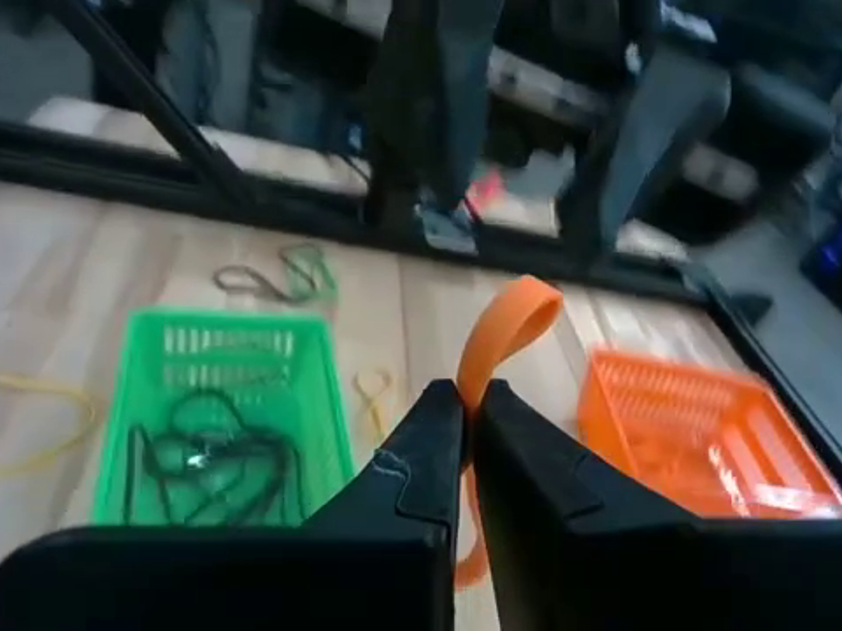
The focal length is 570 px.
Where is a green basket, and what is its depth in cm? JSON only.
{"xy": [225, 447], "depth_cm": 33.1}
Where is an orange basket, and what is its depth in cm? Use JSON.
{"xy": [686, 423], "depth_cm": 44.8}
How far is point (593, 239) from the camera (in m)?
0.135
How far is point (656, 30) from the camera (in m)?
0.174
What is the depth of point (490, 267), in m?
0.567
